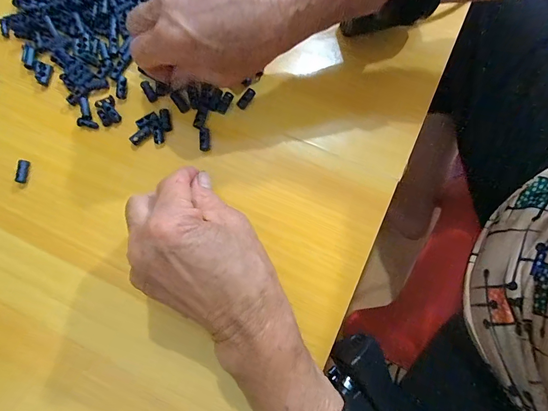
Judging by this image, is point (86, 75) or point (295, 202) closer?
point (295, 202)

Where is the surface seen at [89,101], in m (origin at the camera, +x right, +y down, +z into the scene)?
(-0.158, -0.089, 0.282)

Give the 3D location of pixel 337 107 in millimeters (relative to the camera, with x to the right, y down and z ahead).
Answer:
(54, -83, 280)

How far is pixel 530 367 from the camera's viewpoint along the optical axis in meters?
0.264

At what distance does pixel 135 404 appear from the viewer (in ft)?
0.760

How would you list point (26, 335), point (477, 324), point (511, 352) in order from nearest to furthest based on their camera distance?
point (26, 335) → point (511, 352) → point (477, 324)

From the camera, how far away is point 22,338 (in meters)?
0.244

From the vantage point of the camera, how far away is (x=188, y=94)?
28.4 centimetres

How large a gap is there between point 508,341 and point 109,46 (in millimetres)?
433

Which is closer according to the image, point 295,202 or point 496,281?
point 295,202

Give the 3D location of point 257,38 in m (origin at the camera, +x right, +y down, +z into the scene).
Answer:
(-0.011, -0.108, 0.213)

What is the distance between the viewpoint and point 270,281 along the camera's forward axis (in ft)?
0.629

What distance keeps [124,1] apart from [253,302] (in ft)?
0.973

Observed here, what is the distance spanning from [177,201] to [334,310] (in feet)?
0.452

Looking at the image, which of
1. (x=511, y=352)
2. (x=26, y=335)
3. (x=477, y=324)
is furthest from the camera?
(x=477, y=324)

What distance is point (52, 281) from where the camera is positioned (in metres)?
0.253

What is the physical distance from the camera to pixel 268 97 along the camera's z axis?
282 mm

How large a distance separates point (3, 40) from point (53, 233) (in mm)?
193

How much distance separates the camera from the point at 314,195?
262 mm

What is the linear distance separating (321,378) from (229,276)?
8.7cm

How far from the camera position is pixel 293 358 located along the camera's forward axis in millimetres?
182

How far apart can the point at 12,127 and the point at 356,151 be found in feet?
0.971
